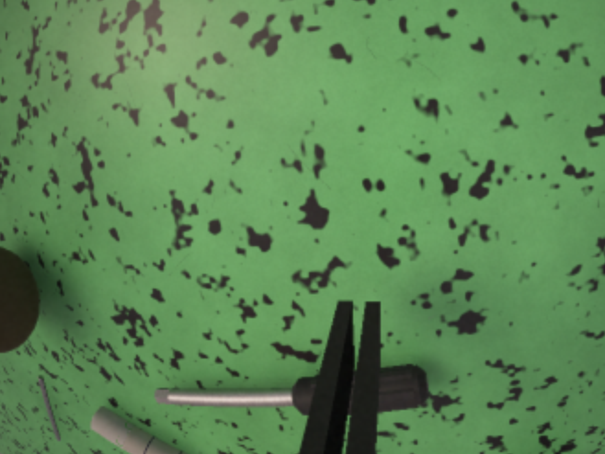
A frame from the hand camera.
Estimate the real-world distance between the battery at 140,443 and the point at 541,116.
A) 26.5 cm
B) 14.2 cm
A
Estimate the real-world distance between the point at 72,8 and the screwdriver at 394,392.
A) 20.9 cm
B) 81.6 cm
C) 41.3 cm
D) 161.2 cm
A
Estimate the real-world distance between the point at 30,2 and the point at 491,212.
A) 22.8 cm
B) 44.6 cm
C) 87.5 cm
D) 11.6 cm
A
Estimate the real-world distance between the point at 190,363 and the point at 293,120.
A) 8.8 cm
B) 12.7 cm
B
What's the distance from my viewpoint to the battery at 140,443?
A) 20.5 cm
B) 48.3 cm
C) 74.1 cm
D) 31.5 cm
A
